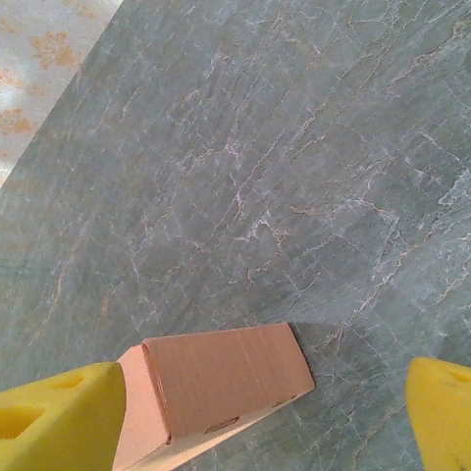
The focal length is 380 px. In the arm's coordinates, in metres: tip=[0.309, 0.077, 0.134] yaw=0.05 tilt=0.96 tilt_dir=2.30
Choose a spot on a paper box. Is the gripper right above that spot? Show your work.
Paper box: at (197, 388)
Where the gripper would land: (431, 350)
Gap right in the image ~ -0.069 m
Gap up in the image ~ -0.014 m
Image right, in the arm's axes = (cos(yaw), sin(yaw)) = (cos(0.05), sin(0.05)) = (0.999, 0.050)
Image up, in the arm's axes = (-sin(yaw), cos(yaw)) = (-0.050, 0.999)
Move = gap right * image right + gap up * image up = -0.069 * (0.999, 0.050) + (-0.014) * (-0.050, 0.999) = (-0.068, -0.017) m
Target = tip + move = (0.309, 0.077) + (-0.068, -0.017) = (0.241, 0.060) m
Length of the move = sqrt((-0.068)**2 + (-0.017)**2) = 0.070 m
Lined up (within 0.02 m)? 0.070 >= 0.02, so no
